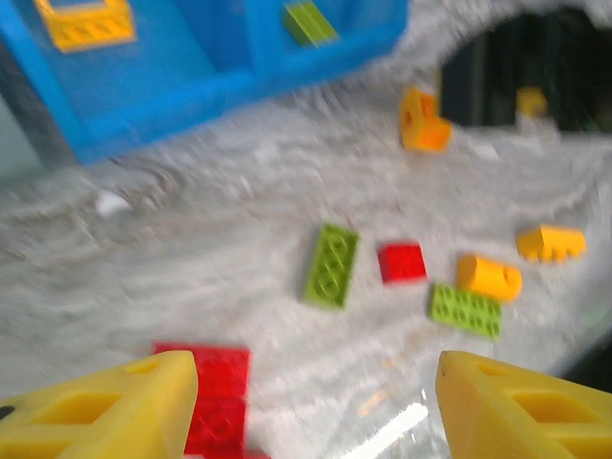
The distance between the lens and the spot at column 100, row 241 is 0.277 m.
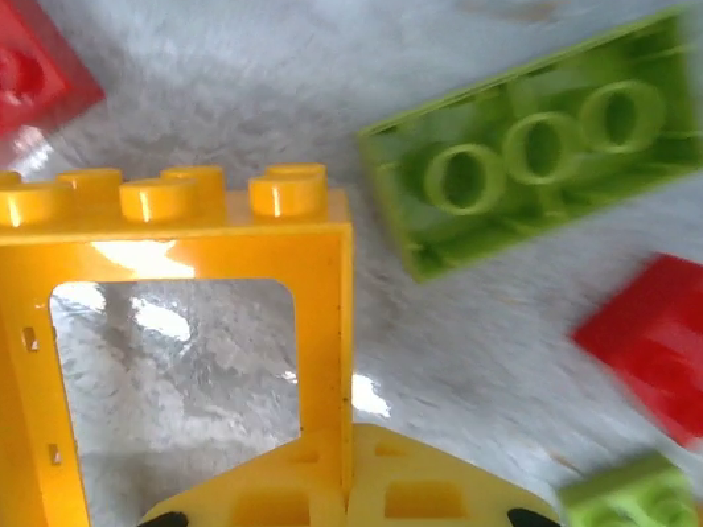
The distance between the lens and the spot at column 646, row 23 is 0.093 m.
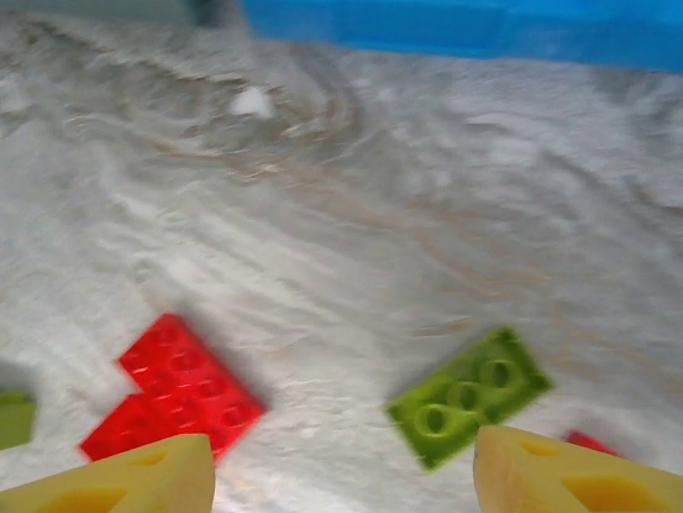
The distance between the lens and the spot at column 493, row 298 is 0.223 m.
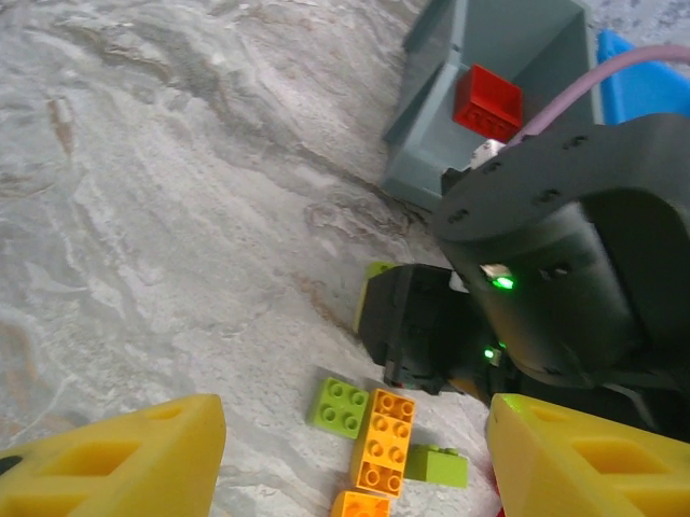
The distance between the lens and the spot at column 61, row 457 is 0.065 m.
